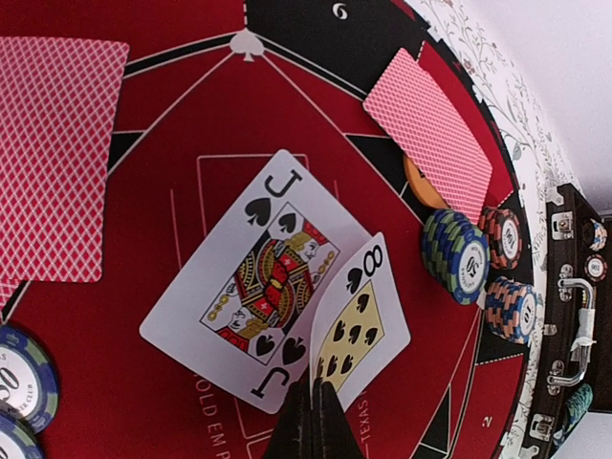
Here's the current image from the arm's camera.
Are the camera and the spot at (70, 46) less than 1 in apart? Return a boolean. False
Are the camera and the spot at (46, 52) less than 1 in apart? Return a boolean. False
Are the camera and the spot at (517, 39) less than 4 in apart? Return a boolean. False
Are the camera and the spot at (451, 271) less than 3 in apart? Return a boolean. False
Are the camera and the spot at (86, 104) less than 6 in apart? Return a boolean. True
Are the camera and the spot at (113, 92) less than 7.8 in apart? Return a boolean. True
